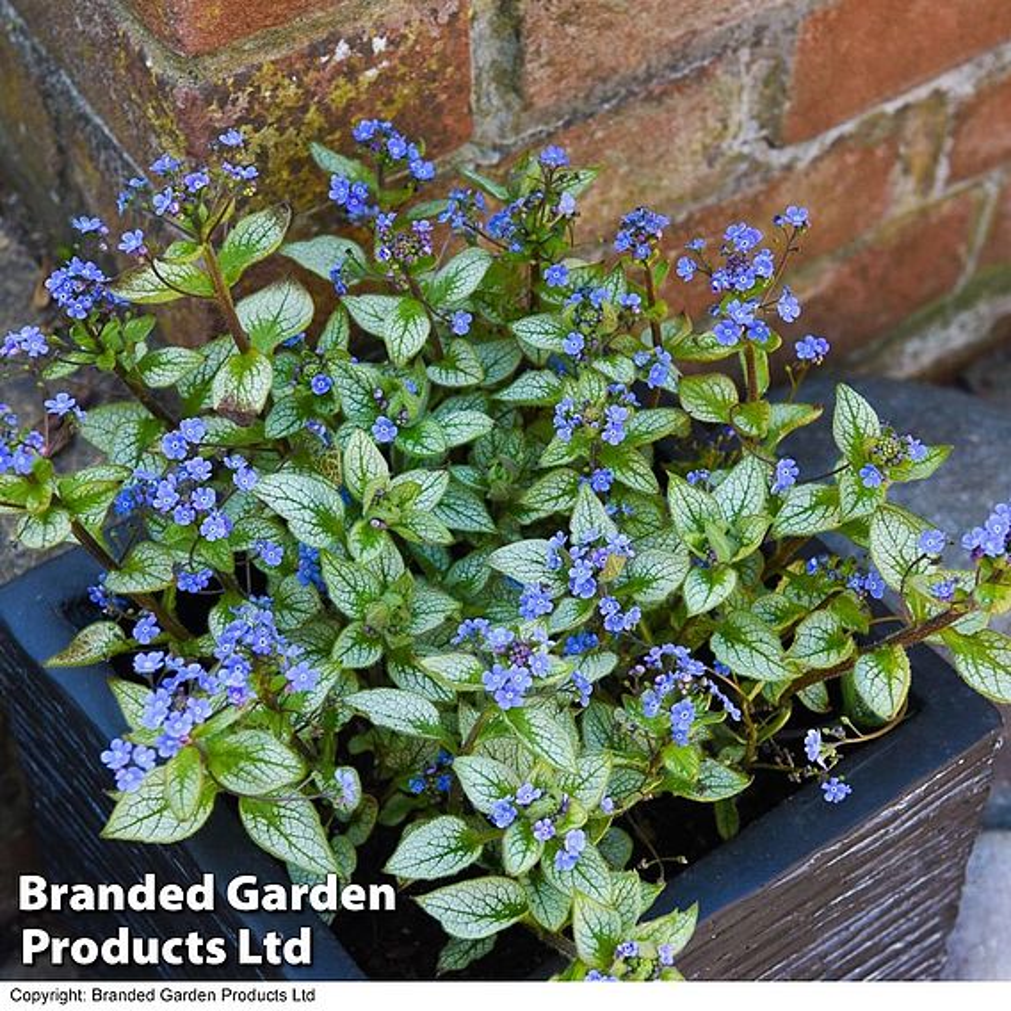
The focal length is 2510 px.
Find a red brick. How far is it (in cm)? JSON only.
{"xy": [657, 146], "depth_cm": 141.9}
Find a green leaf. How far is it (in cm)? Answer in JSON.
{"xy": [476, 906], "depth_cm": 110.9}
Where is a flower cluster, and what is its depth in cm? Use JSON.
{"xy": [508, 657], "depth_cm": 108.0}
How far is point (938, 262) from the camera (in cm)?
165.9
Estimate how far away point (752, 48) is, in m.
1.415
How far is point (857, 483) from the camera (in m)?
1.156
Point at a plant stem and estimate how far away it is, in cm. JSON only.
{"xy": [880, 645], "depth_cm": 114.9}
